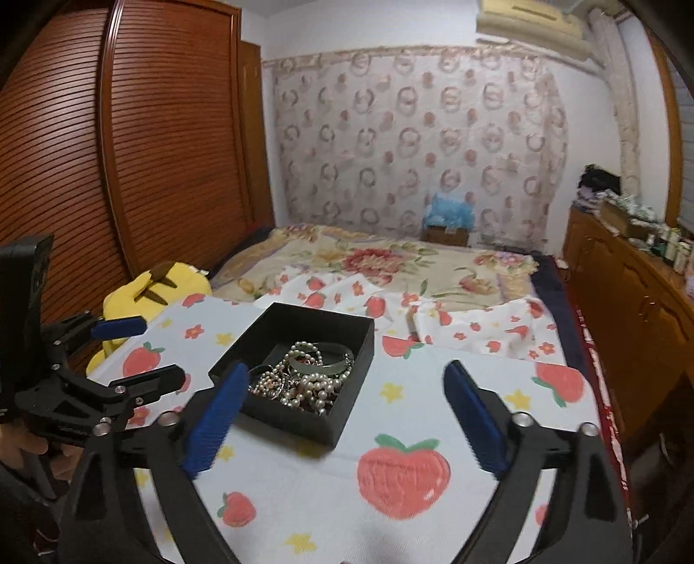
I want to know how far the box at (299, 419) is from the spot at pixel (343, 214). 2.10 m
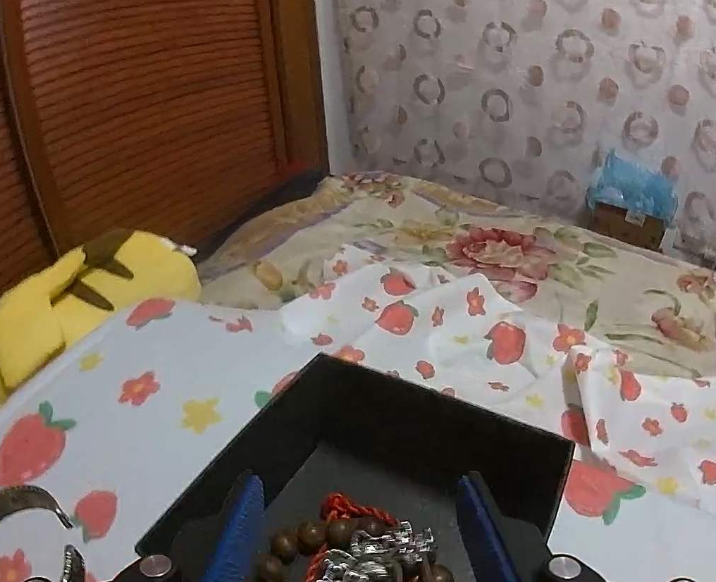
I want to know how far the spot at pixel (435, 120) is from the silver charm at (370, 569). 2.04 m
